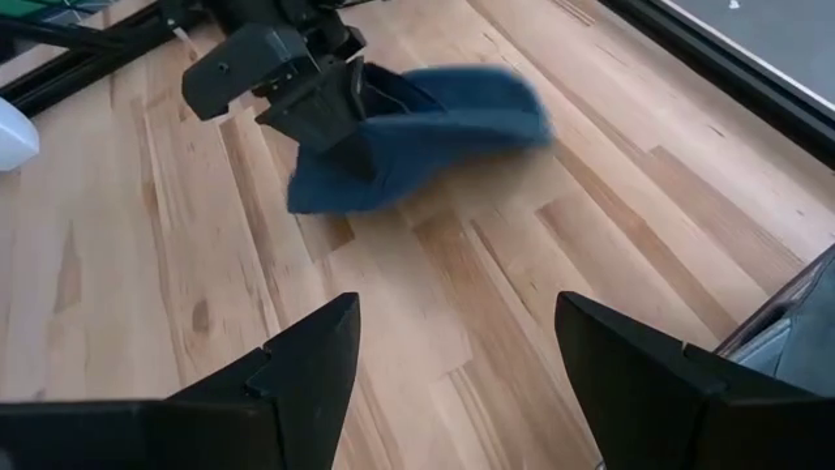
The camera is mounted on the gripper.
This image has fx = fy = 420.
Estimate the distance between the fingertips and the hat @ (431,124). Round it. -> 20cm, roughly.
